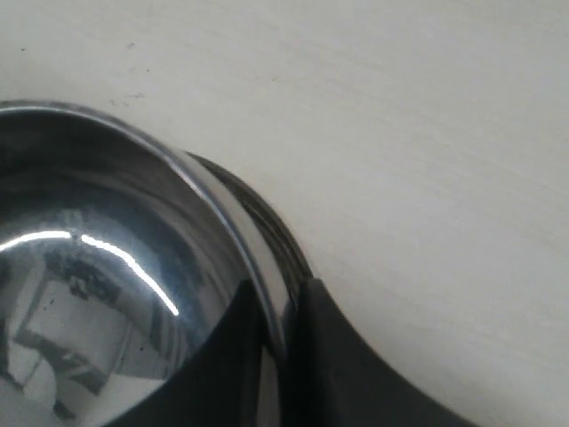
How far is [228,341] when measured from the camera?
0.277 feet

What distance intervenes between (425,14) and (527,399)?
0.164 meters

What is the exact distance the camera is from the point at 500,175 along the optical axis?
0.182 m

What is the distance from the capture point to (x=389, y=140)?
0.635 feet

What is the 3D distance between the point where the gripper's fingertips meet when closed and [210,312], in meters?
0.038

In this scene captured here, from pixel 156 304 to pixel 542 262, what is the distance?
0.486ft

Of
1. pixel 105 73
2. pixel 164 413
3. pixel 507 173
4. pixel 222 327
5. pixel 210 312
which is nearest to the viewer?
pixel 164 413

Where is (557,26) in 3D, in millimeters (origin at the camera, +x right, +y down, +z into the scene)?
(115, -71, 185)

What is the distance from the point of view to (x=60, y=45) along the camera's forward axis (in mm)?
237

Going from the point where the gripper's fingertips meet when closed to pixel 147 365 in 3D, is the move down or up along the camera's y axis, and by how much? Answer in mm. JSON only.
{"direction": "down", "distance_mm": 24}

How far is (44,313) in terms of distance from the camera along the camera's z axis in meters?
0.152

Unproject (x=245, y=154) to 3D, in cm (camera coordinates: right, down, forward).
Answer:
(-1.8, -2.0, 20.7)

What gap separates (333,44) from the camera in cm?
20.5

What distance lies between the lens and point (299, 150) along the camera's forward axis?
20.2 centimetres

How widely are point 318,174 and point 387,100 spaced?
45 millimetres

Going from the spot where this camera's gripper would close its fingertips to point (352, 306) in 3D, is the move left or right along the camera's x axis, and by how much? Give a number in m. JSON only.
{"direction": "right", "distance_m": 0.030}

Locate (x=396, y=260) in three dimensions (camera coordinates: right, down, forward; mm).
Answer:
(48, 27, 186)

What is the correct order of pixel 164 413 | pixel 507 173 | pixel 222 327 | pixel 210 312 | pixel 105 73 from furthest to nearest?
pixel 105 73 > pixel 507 173 > pixel 210 312 > pixel 222 327 > pixel 164 413

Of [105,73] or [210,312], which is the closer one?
[210,312]

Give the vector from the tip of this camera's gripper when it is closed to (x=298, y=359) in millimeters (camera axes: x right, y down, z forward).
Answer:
(3, -3, -42)

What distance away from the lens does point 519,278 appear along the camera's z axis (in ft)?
0.576

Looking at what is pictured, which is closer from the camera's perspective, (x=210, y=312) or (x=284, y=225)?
(x=210, y=312)

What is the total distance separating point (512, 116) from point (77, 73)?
0.211m

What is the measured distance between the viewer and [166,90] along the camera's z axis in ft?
0.722

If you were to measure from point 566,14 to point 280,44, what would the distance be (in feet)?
0.403

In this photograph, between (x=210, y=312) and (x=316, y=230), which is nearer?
(x=210, y=312)

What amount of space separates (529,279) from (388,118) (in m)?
0.086
